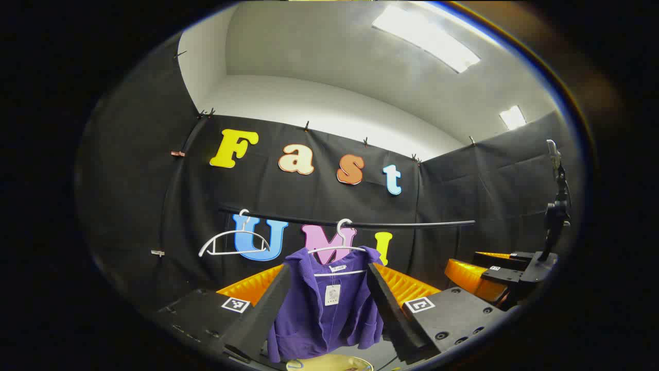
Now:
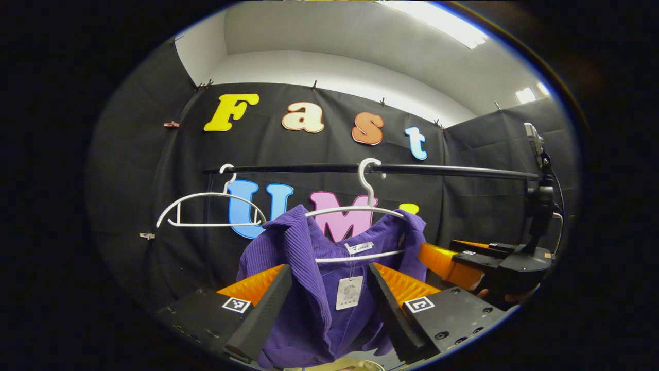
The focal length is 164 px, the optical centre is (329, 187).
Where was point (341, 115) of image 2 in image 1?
[328, 156]
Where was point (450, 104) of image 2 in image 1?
[431, 134]
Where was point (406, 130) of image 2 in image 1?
[384, 168]
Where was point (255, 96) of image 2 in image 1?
[255, 135]
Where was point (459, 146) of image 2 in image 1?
[432, 179]
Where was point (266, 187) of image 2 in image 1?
[266, 220]
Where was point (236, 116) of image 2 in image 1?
[238, 154]
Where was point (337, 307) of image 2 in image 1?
[326, 303]
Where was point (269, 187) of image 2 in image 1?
[268, 220]
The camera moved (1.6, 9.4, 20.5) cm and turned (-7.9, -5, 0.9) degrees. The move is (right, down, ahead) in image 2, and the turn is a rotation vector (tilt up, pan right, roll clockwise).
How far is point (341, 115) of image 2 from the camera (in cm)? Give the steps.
In image 1: (328, 156)
Lens distortion: too large to triangulate
Estimated depth ≈ 90.6 cm
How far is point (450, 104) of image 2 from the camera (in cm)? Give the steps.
In image 1: (431, 134)
Lens distortion: too large to triangulate
Estimated depth ≈ 165.3 cm
